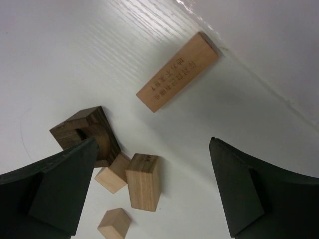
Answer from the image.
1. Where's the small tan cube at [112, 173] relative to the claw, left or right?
left
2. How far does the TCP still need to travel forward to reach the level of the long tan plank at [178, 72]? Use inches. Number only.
2.0
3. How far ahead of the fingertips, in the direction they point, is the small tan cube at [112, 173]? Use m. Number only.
0.009
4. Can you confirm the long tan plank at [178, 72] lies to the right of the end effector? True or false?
true
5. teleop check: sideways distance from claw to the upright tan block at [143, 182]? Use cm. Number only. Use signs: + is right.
-1.2
